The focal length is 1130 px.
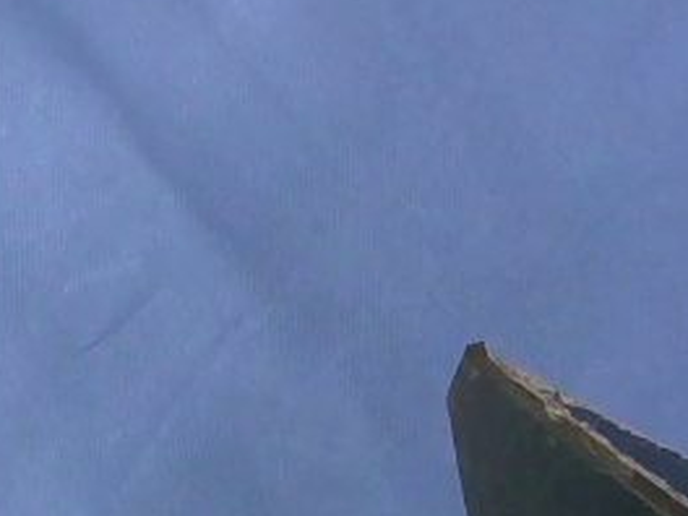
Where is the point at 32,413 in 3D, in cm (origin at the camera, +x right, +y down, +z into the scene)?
(-7.0, 3.5, 24.4)

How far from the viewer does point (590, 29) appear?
11.47 inches

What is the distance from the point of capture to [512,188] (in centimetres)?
27.8

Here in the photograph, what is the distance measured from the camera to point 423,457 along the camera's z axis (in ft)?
0.851

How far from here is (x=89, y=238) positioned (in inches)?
10.05

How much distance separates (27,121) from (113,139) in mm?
21

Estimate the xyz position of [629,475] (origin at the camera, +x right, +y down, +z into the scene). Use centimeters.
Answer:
(2.4, 1.9, 10.5)

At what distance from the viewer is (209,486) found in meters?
0.248

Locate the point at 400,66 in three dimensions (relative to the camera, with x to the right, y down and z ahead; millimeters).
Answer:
(12, -46, 280)

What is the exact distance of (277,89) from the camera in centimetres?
27.2

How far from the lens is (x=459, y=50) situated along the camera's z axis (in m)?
0.284

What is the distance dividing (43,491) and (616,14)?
0.181 metres

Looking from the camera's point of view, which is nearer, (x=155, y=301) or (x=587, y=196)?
(x=155, y=301)

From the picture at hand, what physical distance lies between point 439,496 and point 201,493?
0.053 metres

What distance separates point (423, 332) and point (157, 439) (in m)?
0.066

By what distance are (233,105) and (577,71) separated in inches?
3.34

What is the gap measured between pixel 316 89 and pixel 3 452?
11.3 centimetres

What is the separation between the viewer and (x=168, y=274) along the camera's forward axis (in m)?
0.257

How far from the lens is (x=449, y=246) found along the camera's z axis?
27.2cm
